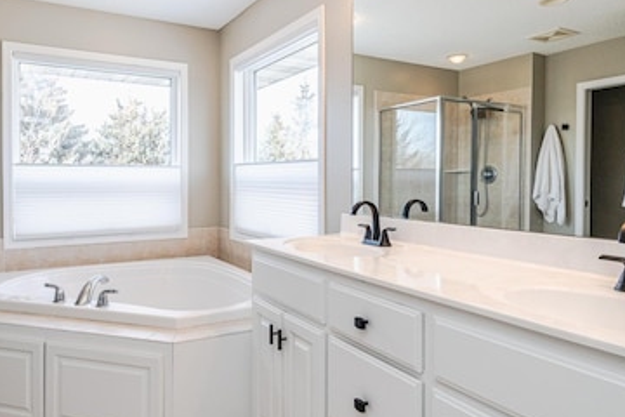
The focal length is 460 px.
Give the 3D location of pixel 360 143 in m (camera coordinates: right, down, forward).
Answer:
(0.21, -0.30, 2.10)

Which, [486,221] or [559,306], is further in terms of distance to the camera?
[486,221]

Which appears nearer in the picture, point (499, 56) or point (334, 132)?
point (499, 56)

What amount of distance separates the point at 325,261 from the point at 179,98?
2.26 meters

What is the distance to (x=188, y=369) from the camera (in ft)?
6.28

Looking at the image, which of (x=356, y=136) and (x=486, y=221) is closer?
(x=486, y=221)

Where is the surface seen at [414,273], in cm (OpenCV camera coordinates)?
(29, 19, 137)

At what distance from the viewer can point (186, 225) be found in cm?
336

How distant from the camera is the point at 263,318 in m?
1.89

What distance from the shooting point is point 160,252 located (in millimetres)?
3260

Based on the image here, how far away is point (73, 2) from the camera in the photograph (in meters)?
2.77

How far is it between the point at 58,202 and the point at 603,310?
2985 mm

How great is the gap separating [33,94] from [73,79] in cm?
28

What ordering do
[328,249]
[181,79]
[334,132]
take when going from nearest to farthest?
[328,249]
[334,132]
[181,79]

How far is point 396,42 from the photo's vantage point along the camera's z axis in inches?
74.7

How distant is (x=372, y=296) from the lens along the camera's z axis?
1.31 meters

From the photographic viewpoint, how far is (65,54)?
283 centimetres

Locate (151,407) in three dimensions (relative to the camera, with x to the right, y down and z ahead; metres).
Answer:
(-0.68, 0.83, 1.90)

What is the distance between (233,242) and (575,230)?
2314 millimetres

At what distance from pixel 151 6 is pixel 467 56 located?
2165 mm

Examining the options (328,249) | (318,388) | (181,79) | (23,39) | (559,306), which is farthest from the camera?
(181,79)

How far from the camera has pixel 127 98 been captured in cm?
313

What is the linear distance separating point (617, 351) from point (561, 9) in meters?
1.06
